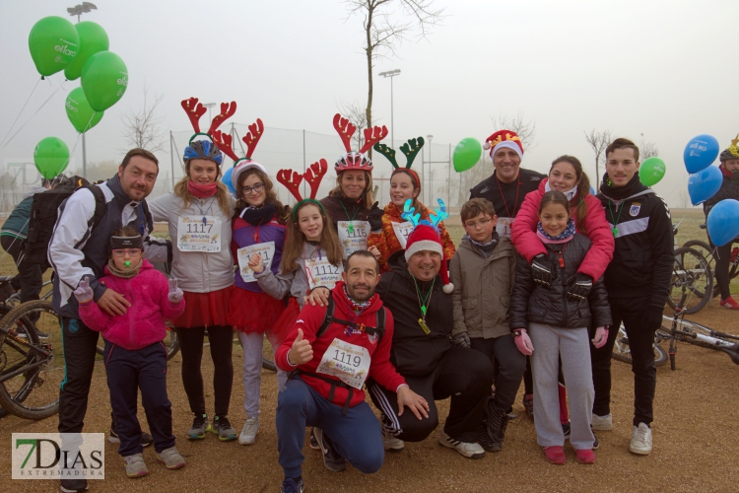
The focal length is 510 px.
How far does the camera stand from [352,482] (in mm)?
3154

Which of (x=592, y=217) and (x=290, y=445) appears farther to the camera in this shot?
(x=592, y=217)

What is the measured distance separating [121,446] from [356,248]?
2.00 meters

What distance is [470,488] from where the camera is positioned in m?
3.07

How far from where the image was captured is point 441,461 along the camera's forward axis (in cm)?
339

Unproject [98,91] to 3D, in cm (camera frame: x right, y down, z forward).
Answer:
(-320, -183, 602)

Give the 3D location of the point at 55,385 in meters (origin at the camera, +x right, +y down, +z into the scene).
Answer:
(-2.65, 1.17, 4.31)

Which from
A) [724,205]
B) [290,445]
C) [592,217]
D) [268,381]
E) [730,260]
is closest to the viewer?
[290,445]

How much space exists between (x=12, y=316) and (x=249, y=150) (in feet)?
7.24

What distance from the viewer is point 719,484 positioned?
309cm

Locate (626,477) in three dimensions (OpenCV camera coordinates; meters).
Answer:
(1.59, 1.44, 3.17)

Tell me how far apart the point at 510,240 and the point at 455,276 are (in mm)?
482

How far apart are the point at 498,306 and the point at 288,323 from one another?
147 cm

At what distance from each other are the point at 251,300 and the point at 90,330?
1.02 m

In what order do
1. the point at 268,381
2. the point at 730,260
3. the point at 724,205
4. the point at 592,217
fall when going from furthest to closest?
the point at 730,260 → the point at 724,205 → the point at 268,381 → the point at 592,217

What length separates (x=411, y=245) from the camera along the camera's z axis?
3420mm

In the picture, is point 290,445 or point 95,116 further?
point 95,116

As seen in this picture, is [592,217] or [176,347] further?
[176,347]

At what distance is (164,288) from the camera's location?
3254mm

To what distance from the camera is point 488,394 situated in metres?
3.55

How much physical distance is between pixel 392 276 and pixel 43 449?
2561 millimetres

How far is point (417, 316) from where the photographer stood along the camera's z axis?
135 inches

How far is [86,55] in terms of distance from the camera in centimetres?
668
